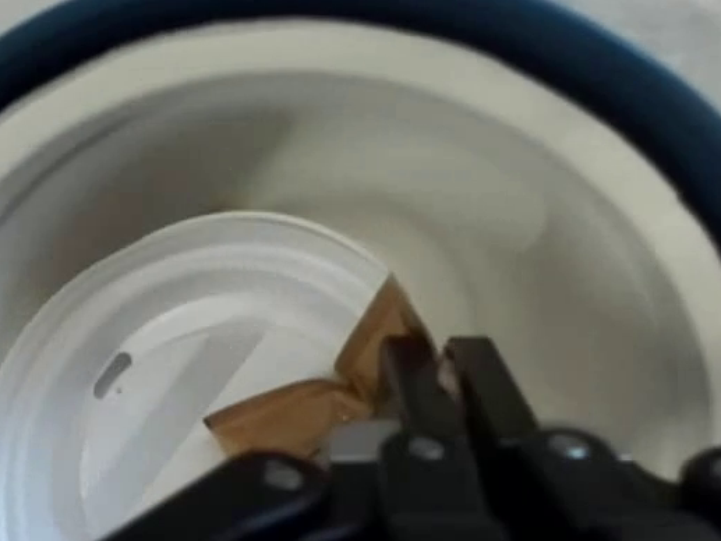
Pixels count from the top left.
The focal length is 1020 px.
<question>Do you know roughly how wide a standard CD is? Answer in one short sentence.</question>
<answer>A standard CD is about 12 centimetres across.</answer>
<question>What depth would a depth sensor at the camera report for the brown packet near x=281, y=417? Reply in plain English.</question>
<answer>Its depth is about 18.6cm.</answer>
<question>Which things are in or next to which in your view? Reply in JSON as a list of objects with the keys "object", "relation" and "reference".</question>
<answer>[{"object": "white lid", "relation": "in", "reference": "round off-white container"}, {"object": "brown packet", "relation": "in", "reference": "round off-white container"}, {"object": "brown packet", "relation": "next to", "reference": "white lid"}]</answer>
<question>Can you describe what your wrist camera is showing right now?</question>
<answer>I'm looking down into a round, off-white container with a dark blue rim around its outside. Inside it are a white plastic lid with a small slot and a crumpled brown packet or wrapper. My dark gripper fingers reach in from the bottom of the view, at the brown piece.</answer>
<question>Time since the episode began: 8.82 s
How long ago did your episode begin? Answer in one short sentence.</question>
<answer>The episode began 8.82 seconds ago.</answer>
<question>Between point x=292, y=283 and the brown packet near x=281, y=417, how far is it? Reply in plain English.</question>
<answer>Roughly 2.5cm.</answer>
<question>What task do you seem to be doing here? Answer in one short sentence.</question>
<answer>I seem to be picking up or dropping off a crumpled brown packet in a round container.</answer>
